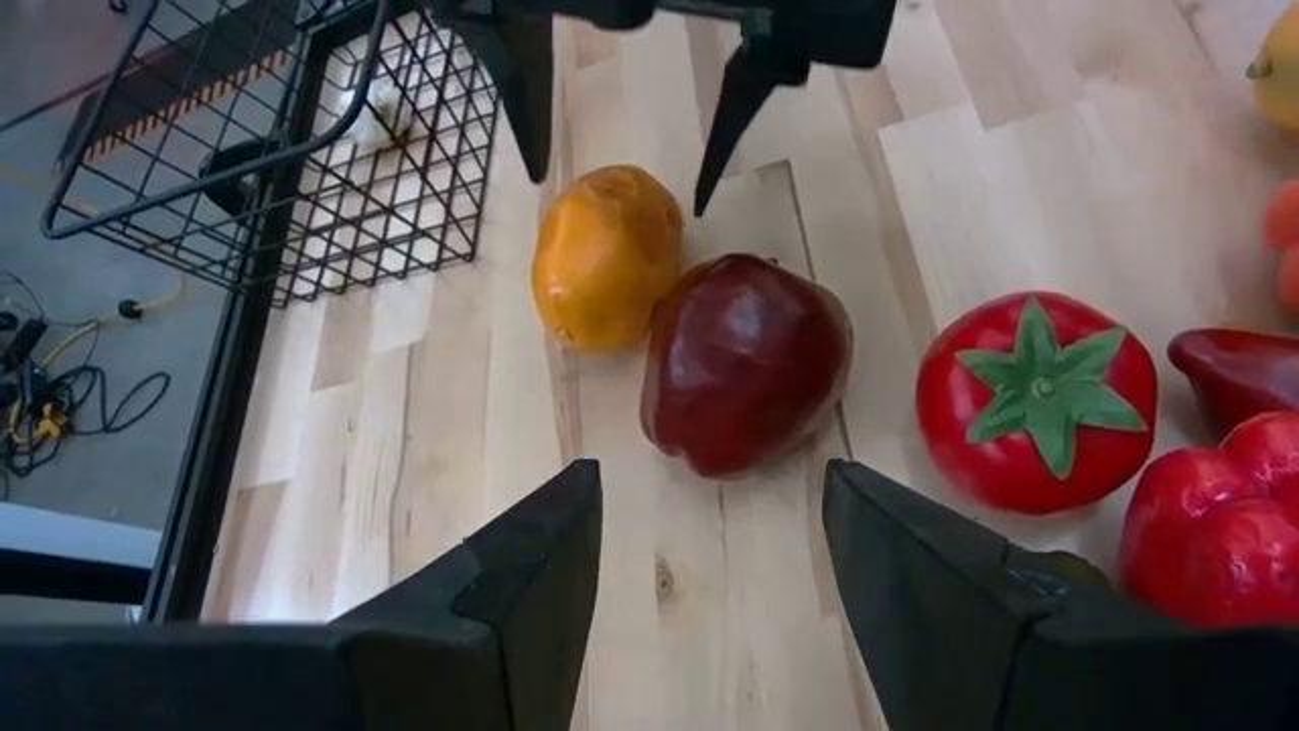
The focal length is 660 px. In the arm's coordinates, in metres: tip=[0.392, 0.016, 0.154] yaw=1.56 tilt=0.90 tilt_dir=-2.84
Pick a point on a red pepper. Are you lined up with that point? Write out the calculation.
Red pepper: pixel (1239, 364)
Where the gripper would land if lowered vertically: (847, 615)
Gap right in the image: about 0.130 m
Gap up in the image: about 0.059 m
Image right, in the arm's axes = (cos(yaw), sin(yaw)) = (cos(1.56), sin(1.56)) = (0.011, 1.000)
Image up, in the arm's axes = (-sin(yaw), cos(yaw)) = (-1.000, 0.011)
Move = gap right * image right + gap up * image up = 0.130 * (0.011, 1.000) + 0.059 * (-1.000, 0.011) = (-0.058, 0.131) m
New position = tip + move = (0.392, 0.016) + (-0.058, 0.131) = (0.334, 0.147) m
Length of the move = sqrt((-0.058)^2 + 0.131^2) = 0.143 m
Lined up (within 0.02 m)? 0.143 >= 0.02, so no
